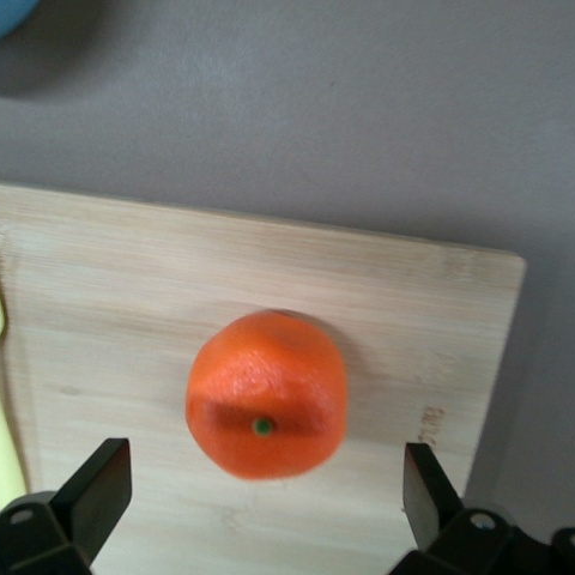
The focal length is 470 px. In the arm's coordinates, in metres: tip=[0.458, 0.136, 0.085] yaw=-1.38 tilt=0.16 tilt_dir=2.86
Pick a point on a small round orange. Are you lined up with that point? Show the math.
Small round orange: at (266, 393)
Going straight down, the gripper lands at: (275, 432)
Error right in the image ≈ -0.004 m
Error up in the image ≈ 0.017 m
Image right, in the arm's axes = (cos(yaw), sin(yaw)) = (cos(-1.38), sin(-1.38)) = (0.190, -0.982)
Image up, in the arm's axes = (-sin(yaw), cos(yaw)) = (0.982, 0.190)
Move = error right · image right + error up · image up = -0.004 · (0.190, -0.982) + 0.017 · (0.982, 0.190) = (0.016, 0.007) m
Goal = tip + move = (0.458, 0.136) + (0.016, 0.007) = (0.474, 0.143) m
Length of the move = √(0.016² + 0.007²) = 0.017 m
Lined up (within 0.02 m)? 0.017 < 0.02, so yes
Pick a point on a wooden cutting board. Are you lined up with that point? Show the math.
Wooden cutting board: at (151, 301)
Going straight down, the gripper lands at: (275, 432)
Error right in the image ≈ -0.068 m
Error up in the image ≈ 0.042 m
Image right, in the arm's axes = (cos(yaw), sin(yaw)) = (cos(-1.38), sin(-1.38)) = (0.190, -0.982)
Image up, in the arm's axes = (-sin(yaw), cos(yaw)) = (0.982, 0.190)
Move = error right · image right + error up · image up = -0.068 · (0.190, -0.982) + 0.042 · (0.982, 0.190) = (0.028, 0.075) m
Goal = tip + move = (0.458, 0.136) + (0.028, 0.075) = (0.486, 0.211) m
Length of the move = √(0.028² + 0.075²) = 0.080 m
Lined up (within 0.02 m)? 0.080 ≥ 0.02, so no
